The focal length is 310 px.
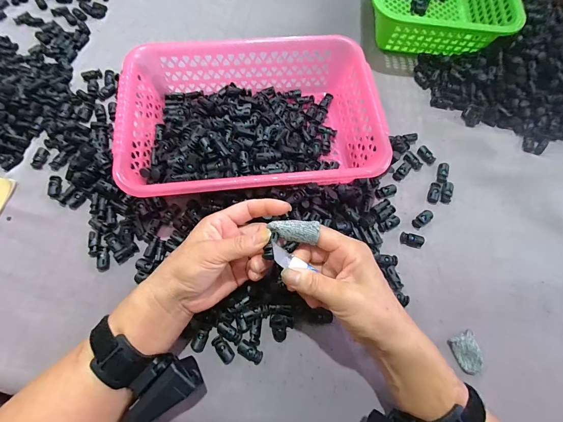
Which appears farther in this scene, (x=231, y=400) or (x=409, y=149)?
(x=409, y=149)

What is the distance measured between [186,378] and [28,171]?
1.118 feet

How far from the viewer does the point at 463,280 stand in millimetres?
380

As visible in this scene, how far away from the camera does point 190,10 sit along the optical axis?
0.533m

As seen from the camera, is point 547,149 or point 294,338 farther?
point 547,149

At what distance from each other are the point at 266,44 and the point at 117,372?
40.8 cm

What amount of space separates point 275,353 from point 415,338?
0.488 ft

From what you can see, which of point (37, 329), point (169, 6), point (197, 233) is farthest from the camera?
point (169, 6)

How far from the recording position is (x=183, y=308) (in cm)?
28.6

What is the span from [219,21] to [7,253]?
45.9cm

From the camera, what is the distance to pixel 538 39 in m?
0.459

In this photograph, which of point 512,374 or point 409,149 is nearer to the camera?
point 512,374

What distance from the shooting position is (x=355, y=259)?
27.6 cm

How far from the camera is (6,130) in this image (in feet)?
1.388

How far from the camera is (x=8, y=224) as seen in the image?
372 mm

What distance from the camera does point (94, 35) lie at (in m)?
0.516

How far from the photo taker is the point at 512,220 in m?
0.412

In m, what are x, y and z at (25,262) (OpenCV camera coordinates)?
(-0.299, 0.060, 0.357)

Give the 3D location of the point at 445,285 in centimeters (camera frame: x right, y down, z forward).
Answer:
(20.0, 9.1, 37.4)

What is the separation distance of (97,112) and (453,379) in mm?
530

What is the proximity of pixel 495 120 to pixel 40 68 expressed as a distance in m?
0.698

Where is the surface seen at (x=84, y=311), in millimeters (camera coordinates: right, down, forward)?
(-221, 113, 344)

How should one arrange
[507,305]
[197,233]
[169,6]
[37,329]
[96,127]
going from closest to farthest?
[197,233] < [37,329] < [507,305] < [96,127] < [169,6]
